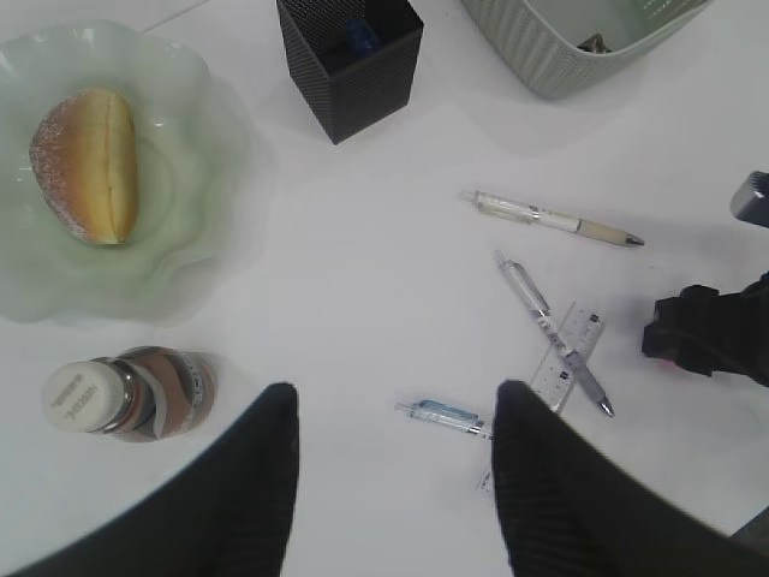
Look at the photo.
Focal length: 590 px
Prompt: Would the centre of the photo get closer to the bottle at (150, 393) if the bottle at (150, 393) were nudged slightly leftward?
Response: no

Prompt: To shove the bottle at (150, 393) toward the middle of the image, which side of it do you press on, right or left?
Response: left

